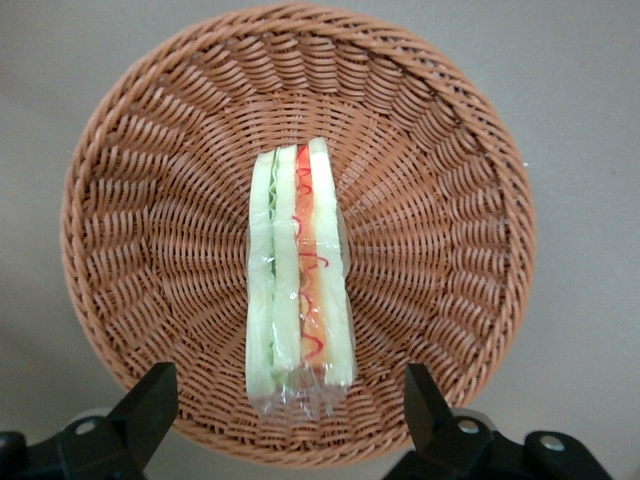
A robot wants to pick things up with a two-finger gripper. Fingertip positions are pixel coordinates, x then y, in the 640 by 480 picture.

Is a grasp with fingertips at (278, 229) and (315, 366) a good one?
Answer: No

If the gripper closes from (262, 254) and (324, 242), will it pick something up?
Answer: No

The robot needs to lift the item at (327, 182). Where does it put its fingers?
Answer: [[226, 313], [370, 287]]

